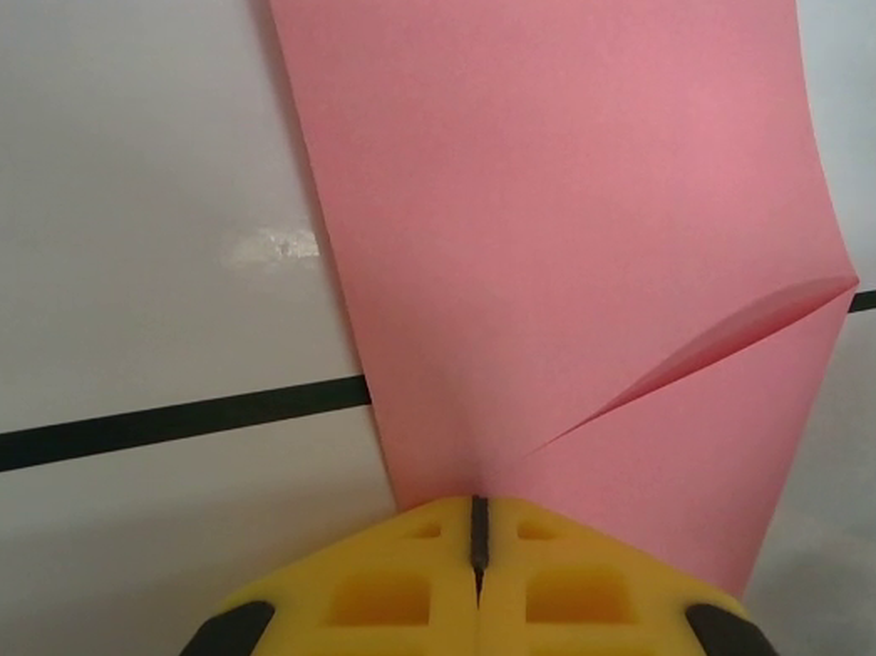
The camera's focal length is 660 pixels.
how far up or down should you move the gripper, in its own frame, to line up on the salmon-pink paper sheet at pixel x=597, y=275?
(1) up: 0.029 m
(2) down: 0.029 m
1
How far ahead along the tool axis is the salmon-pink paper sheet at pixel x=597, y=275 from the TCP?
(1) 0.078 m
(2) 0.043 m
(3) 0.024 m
3
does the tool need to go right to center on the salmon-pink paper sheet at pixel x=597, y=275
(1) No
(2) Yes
2
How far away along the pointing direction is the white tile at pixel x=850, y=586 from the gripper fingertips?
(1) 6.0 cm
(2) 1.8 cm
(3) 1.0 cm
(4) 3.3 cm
4
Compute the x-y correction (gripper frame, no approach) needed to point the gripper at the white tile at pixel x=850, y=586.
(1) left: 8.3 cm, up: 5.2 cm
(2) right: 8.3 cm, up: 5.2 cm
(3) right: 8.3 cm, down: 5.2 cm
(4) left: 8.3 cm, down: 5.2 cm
3
